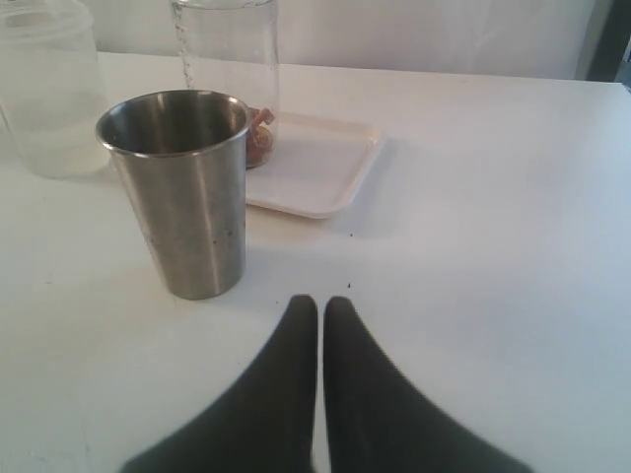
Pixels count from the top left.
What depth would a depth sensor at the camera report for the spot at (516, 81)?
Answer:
Roughly 66 cm.
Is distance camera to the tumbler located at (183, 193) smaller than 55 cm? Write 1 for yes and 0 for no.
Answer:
1
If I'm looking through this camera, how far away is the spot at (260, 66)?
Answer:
Approximately 41 cm.
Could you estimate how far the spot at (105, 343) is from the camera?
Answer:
Approximately 31 cm.
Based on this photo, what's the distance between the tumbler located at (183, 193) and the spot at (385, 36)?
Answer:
51 cm
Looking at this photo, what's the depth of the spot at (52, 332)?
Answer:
It's about 32 cm away.
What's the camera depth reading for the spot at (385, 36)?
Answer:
About 69 cm.
